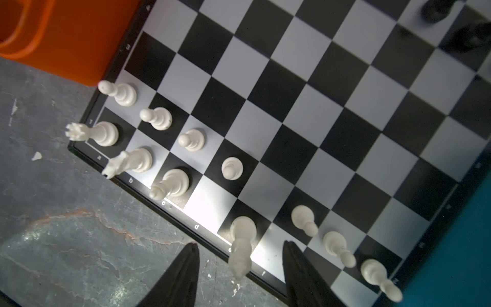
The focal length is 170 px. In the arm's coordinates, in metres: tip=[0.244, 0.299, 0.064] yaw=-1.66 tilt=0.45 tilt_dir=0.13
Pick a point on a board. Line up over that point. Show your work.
Board: pixel (335, 92)
Going straight down, the gripper lands at: (238, 247)
Gap right in the image ~ 0.067 m
Gap up in the image ~ 0.089 m
Image right, in the arm's axes = (cos(yaw), sin(yaw)) = (cos(-1.66), sin(-1.66)) = (-0.089, -0.996)
Image up, in the arm's axes = (-sin(yaw), cos(yaw)) = (0.996, -0.089)
Move = gap right * image right + gap up * image up = 0.067 * (-0.089, -0.996) + 0.089 * (0.996, -0.089) = (0.083, -0.075) m
Goal = tip + move = (0.244, 0.299) + (0.083, -0.075) = (0.327, 0.224) m
Length of the move = sqrt(0.083**2 + (-0.075)**2) = 0.112 m
Lined up before moving (within 0.02 m)? 0.112 >= 0.02, so no
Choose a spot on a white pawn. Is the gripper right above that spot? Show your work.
White pawn: pixel (123, 92)
Going straight down, the gripper lands at: (238, 247)
Gap right in the image ~ -0.088 m
Gap up in the image ~ 0.092 m
Image right, in the arm's axes = (cos(yaw), sin(yaw)) = (cos(-1.66), sin(-1.66)) = (-0.089, -0.996)
Image up, in the arm's axes = (-sin(yaw), cos(yaw)) = (0.996, -0.089)
Move = gap right * image right + gap up * image up = -0.088 * (-0.089, -0.996) + 0.092 * (0.996, -0.089) = (0.099, 0.079) m
Goal = tip + move = (0.244, 0.299) + (0.099, 0.079) = (0.343, 0.378) m
Length of the move = sqrt(0.099**2 + 0.079**2) = 0.127 m
Lined up (within 0.02 m)? 0.127 >= 0.02, so no
